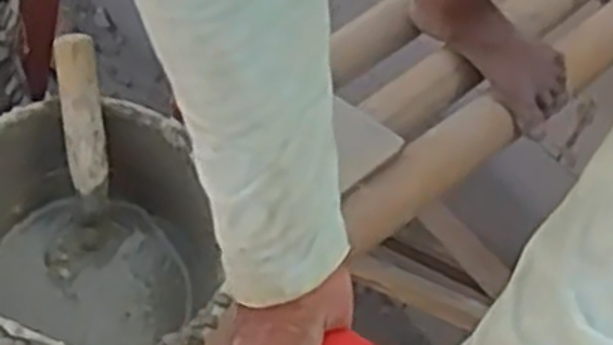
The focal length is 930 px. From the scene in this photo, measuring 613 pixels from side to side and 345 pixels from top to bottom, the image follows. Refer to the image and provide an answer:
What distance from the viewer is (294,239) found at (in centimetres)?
47.2

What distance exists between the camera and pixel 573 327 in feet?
1.11

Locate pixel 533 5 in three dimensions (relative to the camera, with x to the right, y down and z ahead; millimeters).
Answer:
(283, -209, 1192)

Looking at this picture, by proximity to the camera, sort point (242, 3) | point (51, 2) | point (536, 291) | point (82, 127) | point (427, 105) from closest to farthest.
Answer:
point (536, 291) → point (242, 3) → point (82, 127) → point (427, 105) → point (51, 2)

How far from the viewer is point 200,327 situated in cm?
64.8

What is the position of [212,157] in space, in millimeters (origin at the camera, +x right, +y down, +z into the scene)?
(-46, -7, 452)

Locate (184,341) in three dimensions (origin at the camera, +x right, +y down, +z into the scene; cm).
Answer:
(-8.5, 11.7, 64.2)

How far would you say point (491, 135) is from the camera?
104.9 cm

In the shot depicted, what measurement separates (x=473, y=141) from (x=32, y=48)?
182.0 cm

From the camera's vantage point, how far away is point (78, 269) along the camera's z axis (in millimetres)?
781

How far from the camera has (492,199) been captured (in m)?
2.11

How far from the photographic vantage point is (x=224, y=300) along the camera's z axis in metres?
0.66

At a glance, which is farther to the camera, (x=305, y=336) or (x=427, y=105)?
(x=427, y=105)

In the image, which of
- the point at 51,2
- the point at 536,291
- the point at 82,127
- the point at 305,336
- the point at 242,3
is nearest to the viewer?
the point at 536,291

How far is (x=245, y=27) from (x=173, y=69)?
46 mm

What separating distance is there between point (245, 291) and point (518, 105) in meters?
0.64

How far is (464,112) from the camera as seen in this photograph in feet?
3.45

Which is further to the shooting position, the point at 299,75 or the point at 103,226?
the point at 103,226

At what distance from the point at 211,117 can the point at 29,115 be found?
36.7 cm

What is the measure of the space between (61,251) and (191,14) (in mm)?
428

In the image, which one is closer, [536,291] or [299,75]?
[536,291]

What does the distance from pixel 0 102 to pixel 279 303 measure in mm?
2120

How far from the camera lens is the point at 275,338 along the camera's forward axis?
0.47 metres
